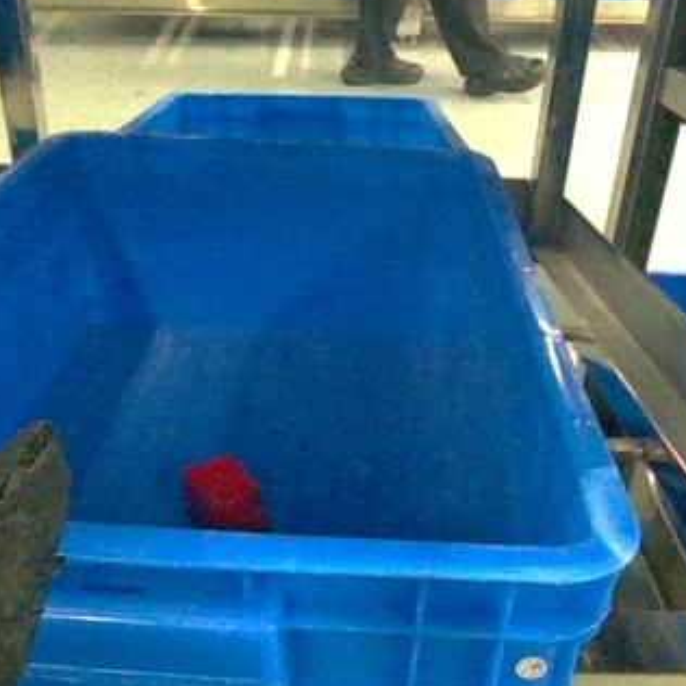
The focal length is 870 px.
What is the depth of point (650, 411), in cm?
72.3
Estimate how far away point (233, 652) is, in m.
0.258
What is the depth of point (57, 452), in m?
0.097
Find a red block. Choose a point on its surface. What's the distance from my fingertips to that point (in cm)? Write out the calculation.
Where the fingertips would meet: at (418, 462), depth ≈ 10.1 cm
Red block: at (226, 491), depth ≈ 48.7 cm
Ahead = object depth − fingertip depth = 48.7 − 10.1 = 38.6 cm
Right of the fingertips ≈ -7.3 cm
Down from the fingertips ≈ 10.4 cm
Total distance = √(ahead² + right² + down²) = √(38.6² + (-7.3)² + 10.4²) = 40.6 cm
